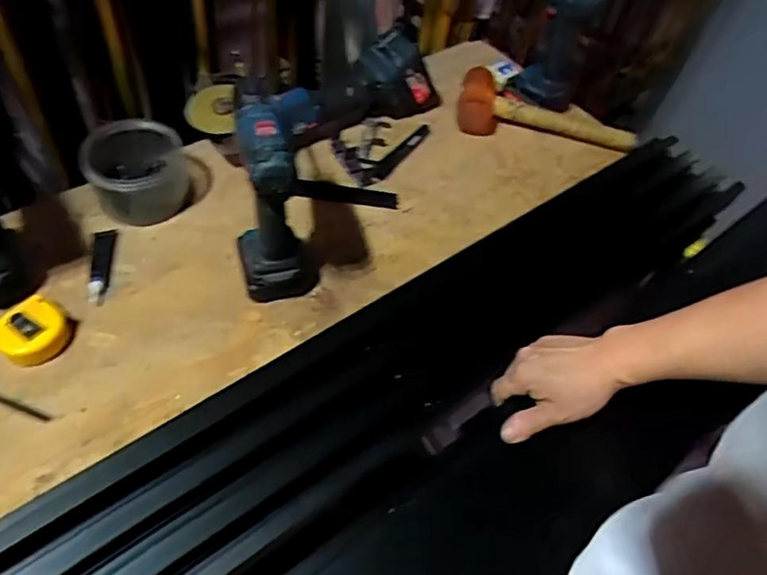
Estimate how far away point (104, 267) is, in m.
0.675
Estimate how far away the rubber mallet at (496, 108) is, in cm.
90.6
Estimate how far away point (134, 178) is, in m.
0.702
